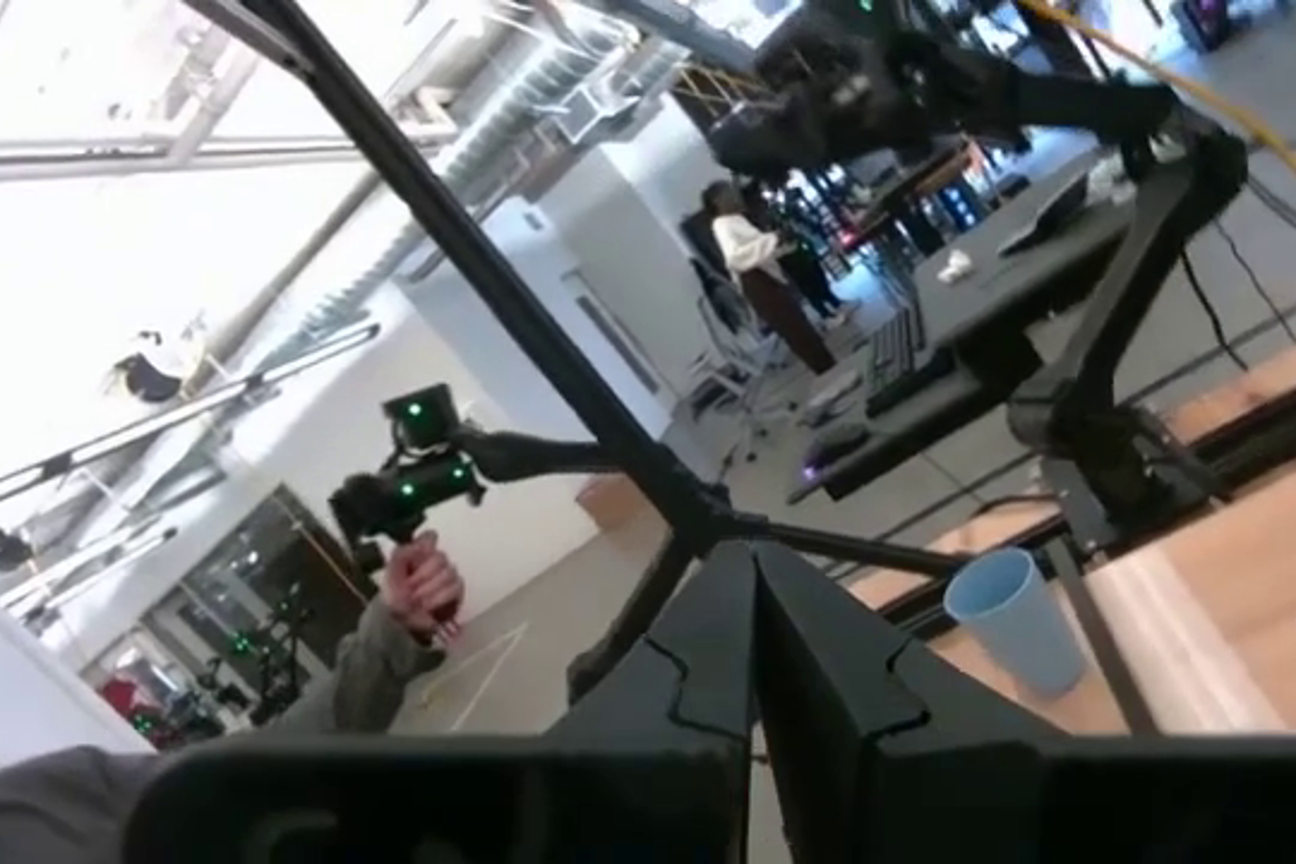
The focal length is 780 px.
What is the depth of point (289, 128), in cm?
369.2
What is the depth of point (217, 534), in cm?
491.7
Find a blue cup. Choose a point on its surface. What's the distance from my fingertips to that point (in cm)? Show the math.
Where the fingertips would meet: pixel (761, 569), depth ≈ 10.9 cm
Blue cup: pixel (997, 618), depth ≈ 59.0 cm
Ahead = object depth - fingertip depth = 59.0 - 10.9 = 48.1 cm
Right of the fingertips ≈ 22.7 cm
Down from the fingertips ≈ 12.0 cm
Straight-line distance = √(ahead² + right² + down²) = √(48.1² + 22.7² + 12.0²) = 54.5 cm
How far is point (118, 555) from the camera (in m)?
4.765
